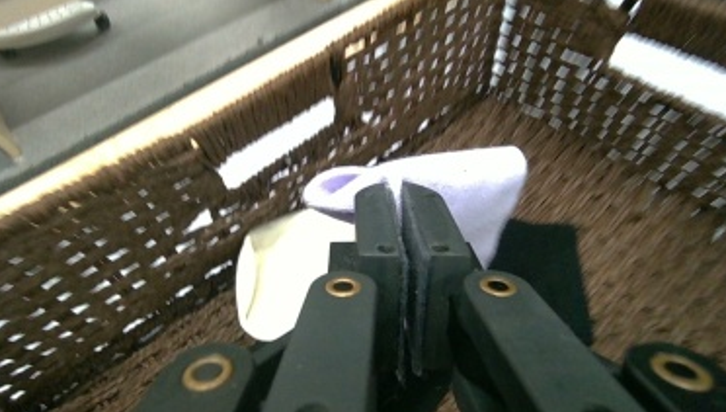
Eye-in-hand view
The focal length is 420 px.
Q1. Please report the distance between the lens and the spot at pixel [45, 104]. Report lengths in m. Digits only.
A1. 1.338

Q2. What distance is the spot at pixel [518, 407] from the camera at in m? Digits only.
A2. 0.054

Q3. If I'm looking through this camera, how far away is the dark cloth located at [545, 262] in m? Digits only.
A3. 0.248

